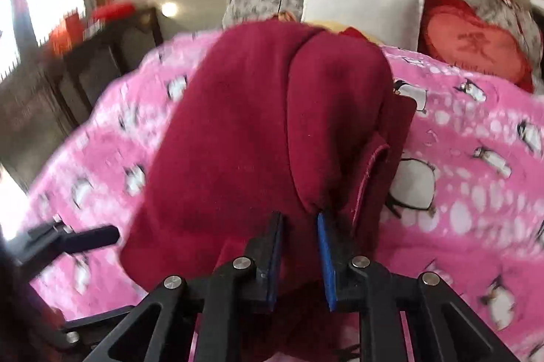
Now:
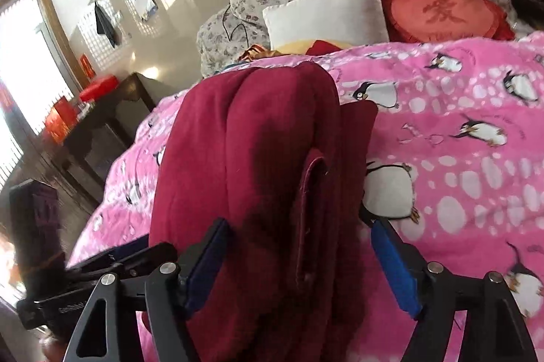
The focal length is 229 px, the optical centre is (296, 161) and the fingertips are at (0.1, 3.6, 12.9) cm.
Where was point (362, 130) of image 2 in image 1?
[402, 123]
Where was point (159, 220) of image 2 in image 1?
[172, 160]
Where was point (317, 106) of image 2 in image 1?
[384, 89]
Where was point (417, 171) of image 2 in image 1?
[439, 173]
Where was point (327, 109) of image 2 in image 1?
[388, 96]
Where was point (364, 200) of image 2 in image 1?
[392, 185]
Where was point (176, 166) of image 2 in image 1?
[208, 105]
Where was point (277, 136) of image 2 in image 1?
[349, 107]
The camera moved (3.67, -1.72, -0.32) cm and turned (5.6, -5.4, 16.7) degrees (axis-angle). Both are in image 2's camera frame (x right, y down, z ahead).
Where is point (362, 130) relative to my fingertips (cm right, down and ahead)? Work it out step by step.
Same point in image 1: (402, 123)
Lens distortion: too large to triangulate
Estimated depth ≈ 15.6 cm
Right of the camera ≈ 4.7 cm
Down from the camera ≈ -2.3 cm
From the fingertips = (right, down, depth) - fingertips = (4.7, -2.3, 15.6) - (0.1, 3.6, 12.9) = (4.6, -5.9, 2.7) cm
Would closing now pinch that exact spot? no
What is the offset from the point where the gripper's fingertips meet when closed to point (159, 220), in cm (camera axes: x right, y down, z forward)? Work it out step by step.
Same point in image 1: (172, 160)
Lens distortion: too large to triangulate
Estimated depth ≈ 16.3 cm
Right of the camera ≈ -11.4 cm
Down from the camera ≈ 4.9 cm
From the fingertips = (right, down, depth) - fingertips = (-11.4, 4.9, 16.3) - (0.1, 3.6, 12.9) = (-11.5, 1.3, 3.4) cm
Would closing now pinch that exact spot? no
